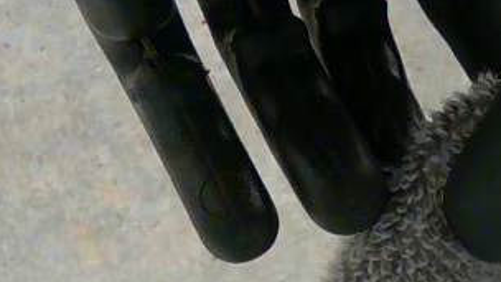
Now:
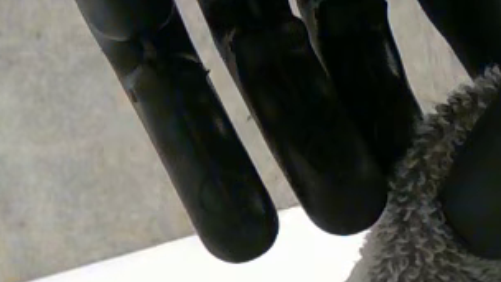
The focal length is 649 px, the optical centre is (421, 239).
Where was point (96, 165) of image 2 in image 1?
out of view
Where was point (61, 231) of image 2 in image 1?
out of view
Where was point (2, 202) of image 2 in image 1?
out of view
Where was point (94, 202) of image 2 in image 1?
out of view
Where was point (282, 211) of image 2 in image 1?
out of view
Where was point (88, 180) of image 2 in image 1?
out of view
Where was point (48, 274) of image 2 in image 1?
out of view
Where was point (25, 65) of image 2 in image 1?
out of view
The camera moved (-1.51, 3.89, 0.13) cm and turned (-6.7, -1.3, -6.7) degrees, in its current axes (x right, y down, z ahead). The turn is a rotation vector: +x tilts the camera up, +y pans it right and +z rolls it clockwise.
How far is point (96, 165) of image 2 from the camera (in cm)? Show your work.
Same point in image 1: out of view, so can't triangulate
Estimated depth ≈ 62.2 cm
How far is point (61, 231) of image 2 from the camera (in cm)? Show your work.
Same point in image 1: out of view, so can't triangulate
Estimated depth ≈ 63.2 cm
